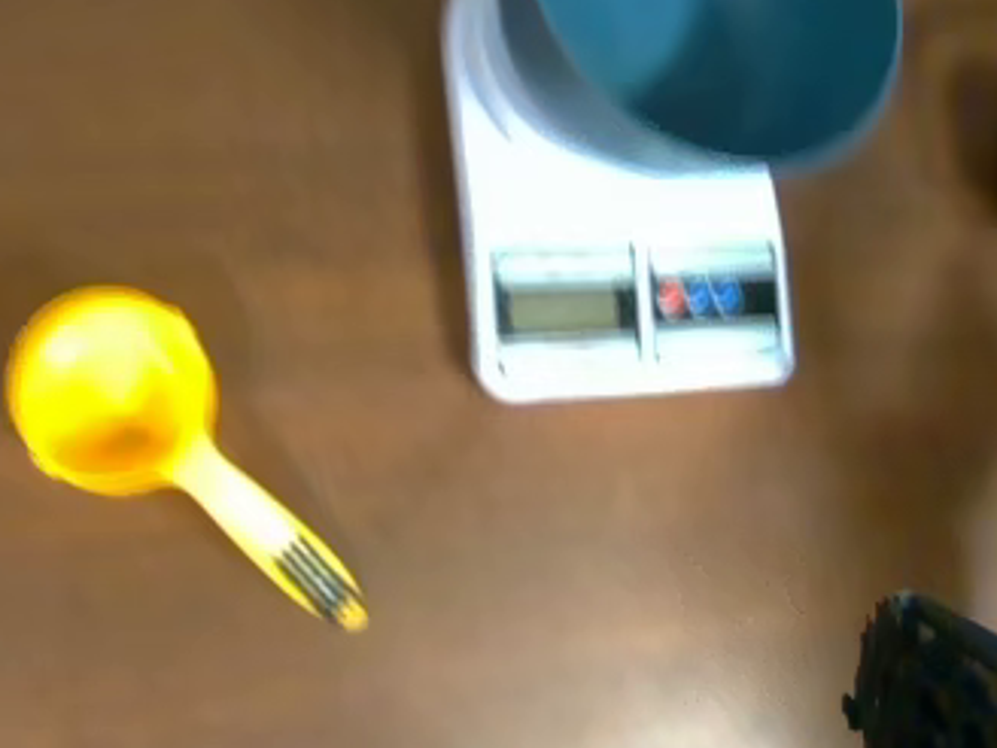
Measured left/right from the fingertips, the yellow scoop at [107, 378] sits eleven centimetres to the left.
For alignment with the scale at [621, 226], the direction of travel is right.
